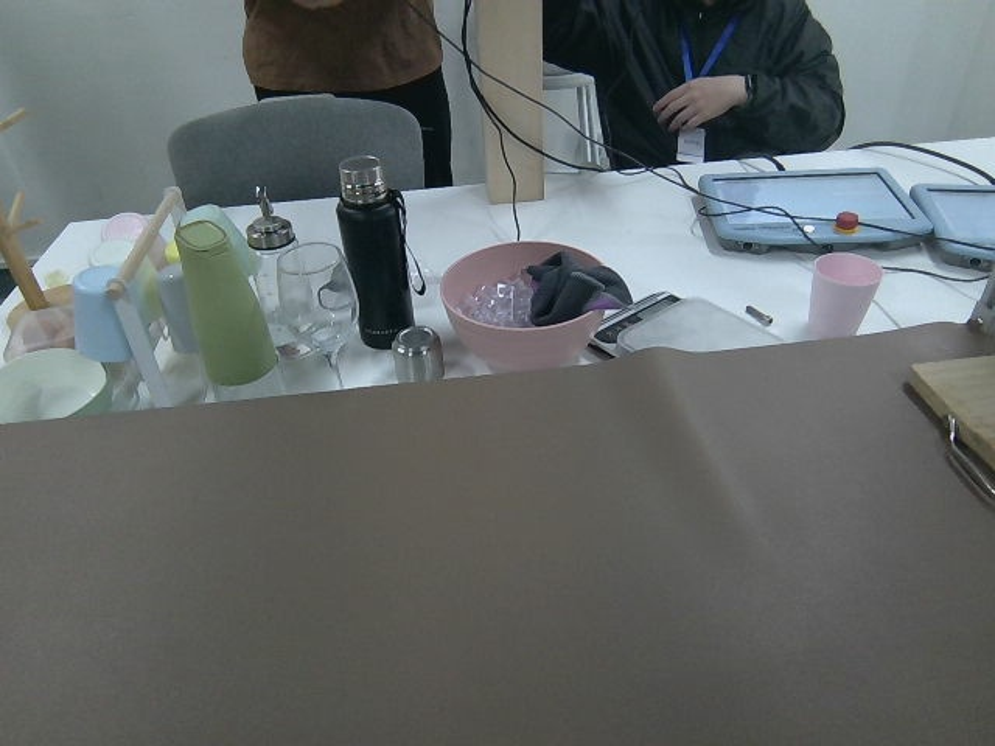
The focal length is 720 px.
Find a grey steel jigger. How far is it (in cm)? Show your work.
Location: (415, 345)
Opposite edges: (393, 357), (441, 350)
Size in the image = √((441 − 393)² + (357 − 350)²) = 49 px
Real size ≈ 5.4 cm
Distance = focal length × real size / size in the image = 720 × 5.4 / 49 = 79.3 cm
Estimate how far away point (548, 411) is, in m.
0.635
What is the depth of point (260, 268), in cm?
82.9
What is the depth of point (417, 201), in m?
1.243
